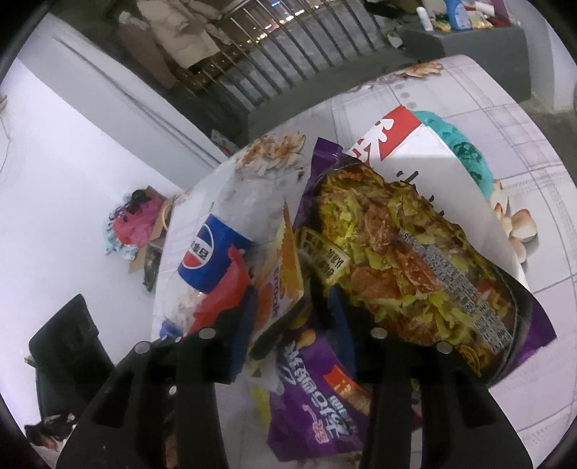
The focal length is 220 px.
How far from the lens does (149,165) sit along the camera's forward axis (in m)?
0.963

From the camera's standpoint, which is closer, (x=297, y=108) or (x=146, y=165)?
(x=146, y=165)

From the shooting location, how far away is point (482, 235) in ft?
0.362

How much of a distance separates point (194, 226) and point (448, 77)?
0.456 meters

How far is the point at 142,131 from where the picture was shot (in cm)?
88.6

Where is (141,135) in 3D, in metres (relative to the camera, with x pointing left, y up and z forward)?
(0.800, 0.538, 0.889)

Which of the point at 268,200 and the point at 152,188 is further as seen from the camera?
the point at 152,188

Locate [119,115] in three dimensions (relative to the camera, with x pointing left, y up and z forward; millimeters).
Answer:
(900, 634, 760)

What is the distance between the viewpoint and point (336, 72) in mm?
1486

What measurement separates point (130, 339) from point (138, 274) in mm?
402

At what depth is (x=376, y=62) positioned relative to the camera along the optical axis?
1224mm

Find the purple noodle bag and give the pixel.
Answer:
(415,253)

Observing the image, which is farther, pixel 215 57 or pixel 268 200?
pixel 215 57

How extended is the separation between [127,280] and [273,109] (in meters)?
1.793

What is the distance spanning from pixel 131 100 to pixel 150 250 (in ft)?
2.765

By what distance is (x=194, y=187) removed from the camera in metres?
0.453

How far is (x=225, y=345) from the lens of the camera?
75 mm

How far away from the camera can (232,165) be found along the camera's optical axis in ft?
1.215
